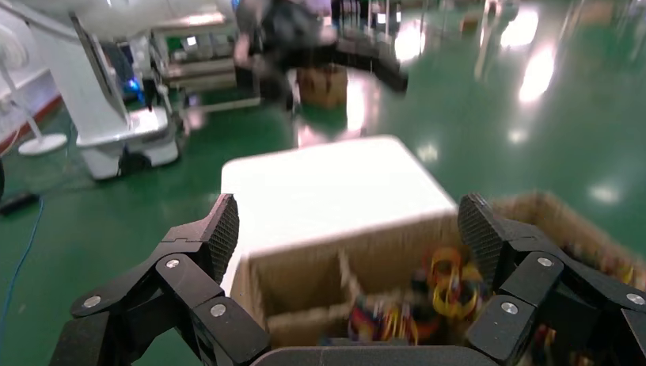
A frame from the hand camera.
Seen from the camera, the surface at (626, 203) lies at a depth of 1.9 m.
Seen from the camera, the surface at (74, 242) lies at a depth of 2.1 m.
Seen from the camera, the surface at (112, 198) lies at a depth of 2.4 m.
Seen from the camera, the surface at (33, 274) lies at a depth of 1.9 m.
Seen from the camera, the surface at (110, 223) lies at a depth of 2.2 m.
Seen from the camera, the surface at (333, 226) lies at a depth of 0.9 m.
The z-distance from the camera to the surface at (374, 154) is 1.1 m.
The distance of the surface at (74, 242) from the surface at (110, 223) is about 0.2 m.
